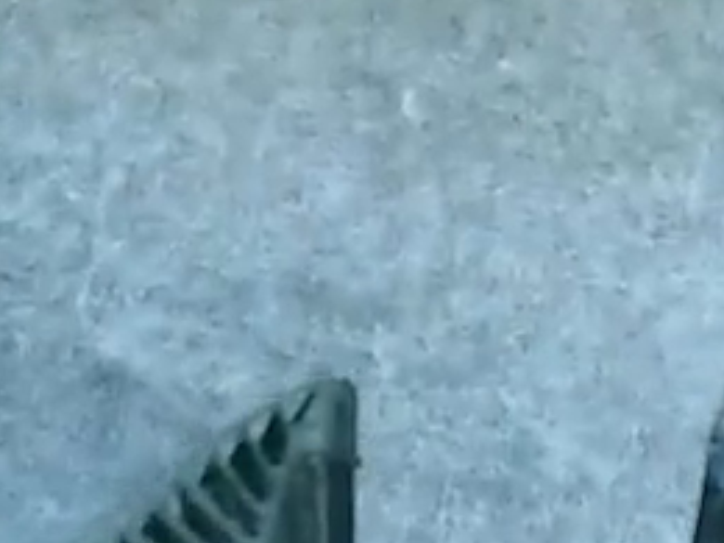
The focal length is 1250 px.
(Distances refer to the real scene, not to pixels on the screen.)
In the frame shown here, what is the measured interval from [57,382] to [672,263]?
0.385ft

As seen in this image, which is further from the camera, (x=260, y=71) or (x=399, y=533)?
(x=260, y=71)

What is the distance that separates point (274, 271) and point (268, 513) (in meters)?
0.13

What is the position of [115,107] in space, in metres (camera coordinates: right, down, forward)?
(-0.051, -0.034, 0.265)

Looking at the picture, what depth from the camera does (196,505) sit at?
0.11m

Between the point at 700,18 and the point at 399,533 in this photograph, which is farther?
the point at 700,18

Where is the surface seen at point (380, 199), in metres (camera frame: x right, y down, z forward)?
(0.004, -0.014, 0.251)

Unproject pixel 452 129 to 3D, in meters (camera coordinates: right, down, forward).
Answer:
(0.019, -0.030, 0.259)

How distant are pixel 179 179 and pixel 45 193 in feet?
0.09

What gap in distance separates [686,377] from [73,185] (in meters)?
0.13

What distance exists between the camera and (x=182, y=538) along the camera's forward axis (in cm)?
10.7

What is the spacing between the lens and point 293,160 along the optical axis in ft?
0.84

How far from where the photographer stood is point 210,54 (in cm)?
27.1

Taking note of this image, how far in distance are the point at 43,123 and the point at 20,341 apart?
0.05 meters

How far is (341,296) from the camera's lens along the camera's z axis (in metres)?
0.24

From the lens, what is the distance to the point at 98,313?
0.791 feet

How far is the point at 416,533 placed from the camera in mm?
218

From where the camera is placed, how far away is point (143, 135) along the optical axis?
261 mm

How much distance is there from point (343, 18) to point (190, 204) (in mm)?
57

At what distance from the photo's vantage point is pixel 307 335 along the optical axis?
237mm
